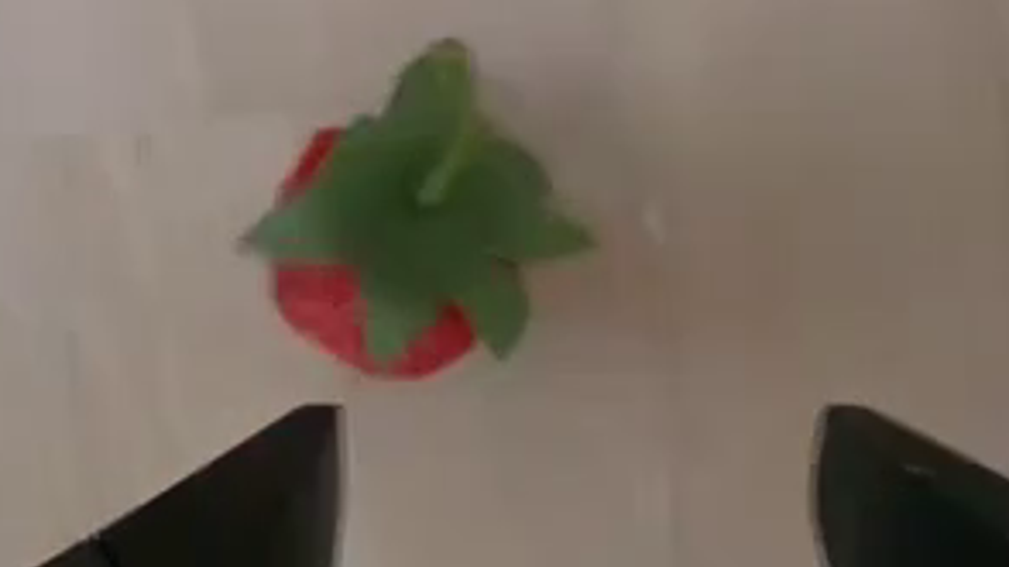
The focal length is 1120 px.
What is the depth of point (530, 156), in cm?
14.5
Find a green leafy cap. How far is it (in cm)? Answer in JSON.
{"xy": [399, 242], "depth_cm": 12.9}
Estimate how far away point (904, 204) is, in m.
0.133
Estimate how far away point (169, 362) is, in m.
0.169
